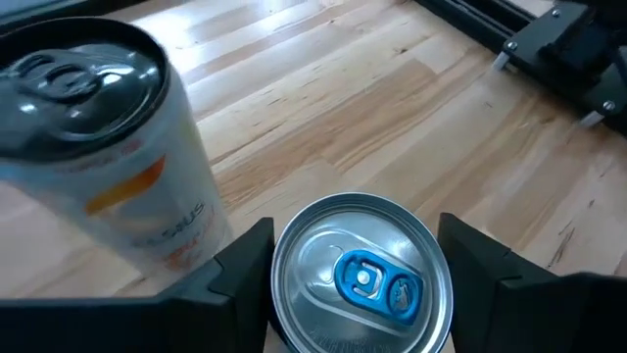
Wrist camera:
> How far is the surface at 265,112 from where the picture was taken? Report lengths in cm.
I'd estimate 29.2 cm.
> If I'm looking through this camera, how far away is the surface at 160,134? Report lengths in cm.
Somewhere near 8.9 cm.
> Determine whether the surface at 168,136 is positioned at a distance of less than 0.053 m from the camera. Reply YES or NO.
NO
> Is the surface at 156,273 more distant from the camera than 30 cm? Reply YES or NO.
NO
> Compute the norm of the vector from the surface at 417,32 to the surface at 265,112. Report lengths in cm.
The distance is about 22.1 cm.
